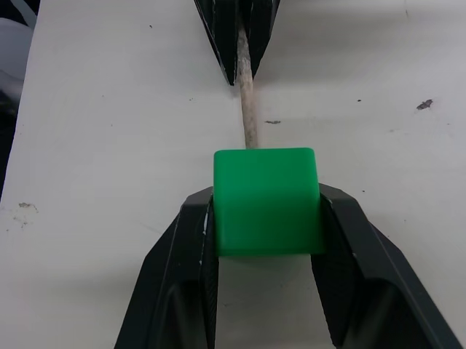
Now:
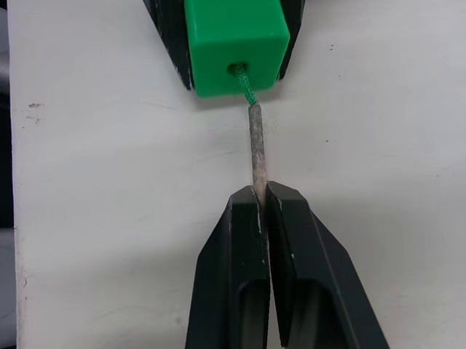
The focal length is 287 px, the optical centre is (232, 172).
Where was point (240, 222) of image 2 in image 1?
on the gripper
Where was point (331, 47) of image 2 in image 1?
[368, 186]
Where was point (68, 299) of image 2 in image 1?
out of view
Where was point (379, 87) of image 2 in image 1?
[418, 247]
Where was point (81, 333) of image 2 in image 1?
out of view
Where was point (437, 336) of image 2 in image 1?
out of view
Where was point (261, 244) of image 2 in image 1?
on the gripper
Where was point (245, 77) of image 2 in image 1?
moved
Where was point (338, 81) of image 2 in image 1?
hidden
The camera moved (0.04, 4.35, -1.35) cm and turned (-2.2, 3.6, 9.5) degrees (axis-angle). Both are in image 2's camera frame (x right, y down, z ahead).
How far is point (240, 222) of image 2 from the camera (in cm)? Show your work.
Match in image 1: it moves with the camera, so can't triangulate
Depth by eye ≈ 7.3 cm
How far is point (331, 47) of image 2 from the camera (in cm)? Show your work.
Match in image 1: (368, 186)
Lens distortion: small
Without the rotation = (368, 186) rotated by (2.2, -3.6, -9.5) degrees = (346, 154)
Disparity in y = 154 - 47 = 107 px
Pixels from centre = 154 - 172 = -18 px
Depth = (focal length · move down - pixels from centre · move ahead) / disparity = (287 · 4.35 - (-18) · (-1.35)) / 107 = (1248.45 - 24.3) / 107 = 1224.15 / 107 = 11.4 cm
